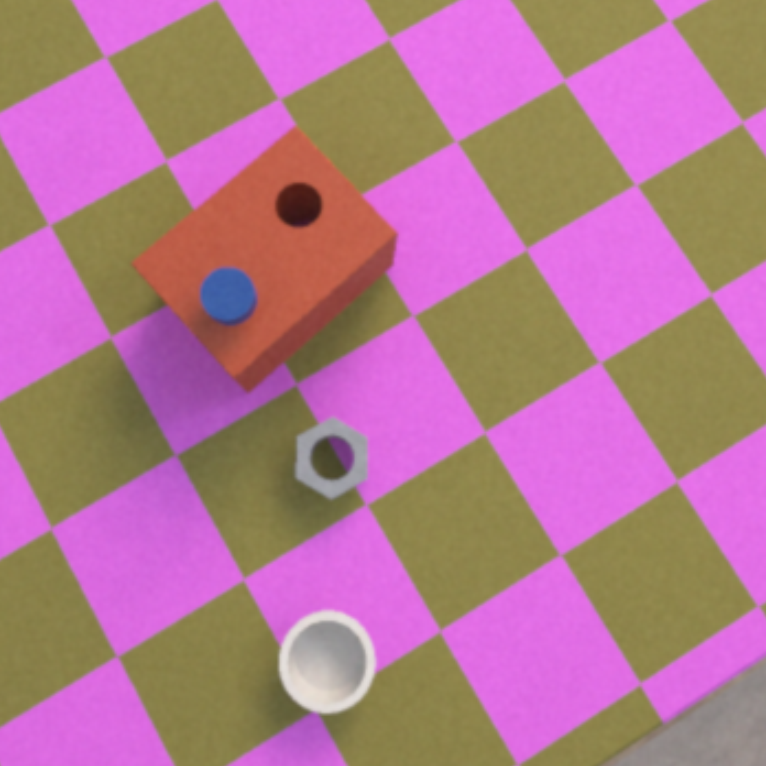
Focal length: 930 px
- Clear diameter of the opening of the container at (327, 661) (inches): 1.1
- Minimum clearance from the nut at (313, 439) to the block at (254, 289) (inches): 1.0
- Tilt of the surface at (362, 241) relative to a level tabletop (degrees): 0
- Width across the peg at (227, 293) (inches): 0.7
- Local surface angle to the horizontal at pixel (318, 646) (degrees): 0
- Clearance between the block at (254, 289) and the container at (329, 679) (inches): 3.3
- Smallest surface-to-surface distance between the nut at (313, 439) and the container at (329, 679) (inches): 1.5
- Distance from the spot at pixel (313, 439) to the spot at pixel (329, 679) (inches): 3.4
